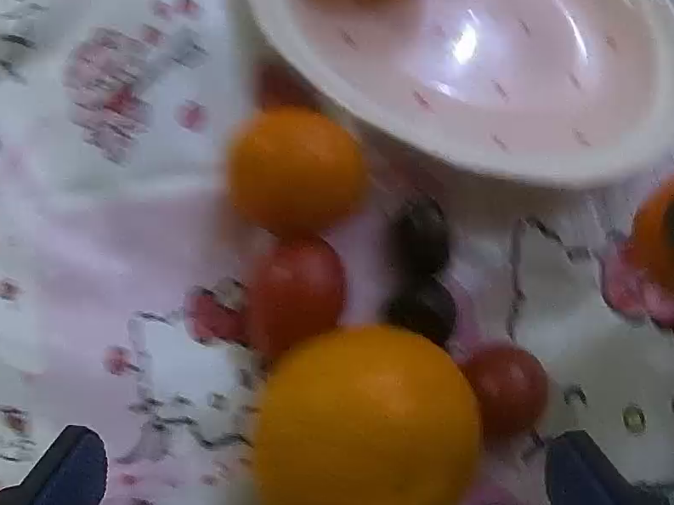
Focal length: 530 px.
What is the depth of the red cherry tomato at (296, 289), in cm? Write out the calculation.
Actual size ≈ 3.2 cm
Edge pixels: (246, 316), (342, 265)
Size in the image = √((342 − 246)² + (316 − 265)²) = 109 px
Distance from the camera = focal length × actual size / size in the image = 530 × 3.2 / 109 = 15.6 cm
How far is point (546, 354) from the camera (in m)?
0.170
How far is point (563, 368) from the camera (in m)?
0.168
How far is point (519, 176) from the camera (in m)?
0.155
